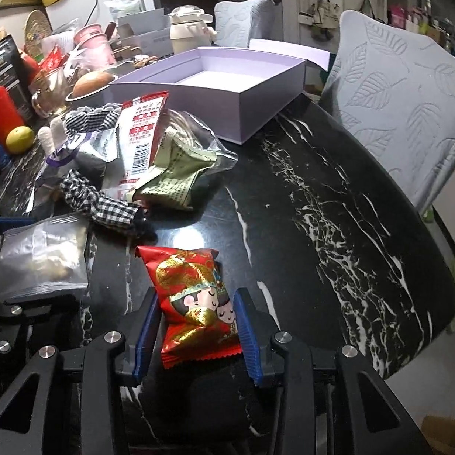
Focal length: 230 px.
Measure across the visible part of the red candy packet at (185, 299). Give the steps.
True span ≈ 3.3 cm
Edge pixels: (160, 306), (226, 290)
Span in pixels = √((226 - 160)² + (306 - 290)²) = 68 px
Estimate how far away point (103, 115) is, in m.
0.222
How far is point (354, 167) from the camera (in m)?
0.185
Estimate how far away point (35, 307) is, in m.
0.111
